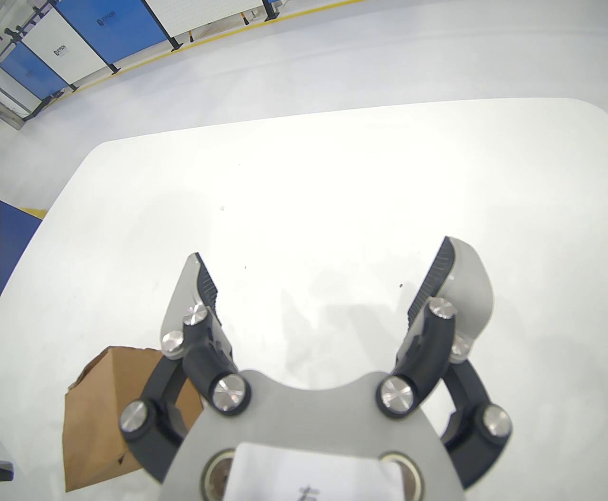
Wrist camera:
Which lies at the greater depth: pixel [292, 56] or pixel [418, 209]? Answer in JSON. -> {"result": "pixel [292, 56]"}
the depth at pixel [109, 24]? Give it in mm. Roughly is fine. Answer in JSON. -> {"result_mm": 2792}
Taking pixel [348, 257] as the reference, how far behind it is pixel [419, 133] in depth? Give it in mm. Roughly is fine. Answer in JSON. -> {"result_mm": 47}
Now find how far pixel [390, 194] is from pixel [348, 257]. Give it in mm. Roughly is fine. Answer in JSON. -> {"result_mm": 90}
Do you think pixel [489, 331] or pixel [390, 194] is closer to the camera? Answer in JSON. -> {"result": "pixel [489, 331]"}
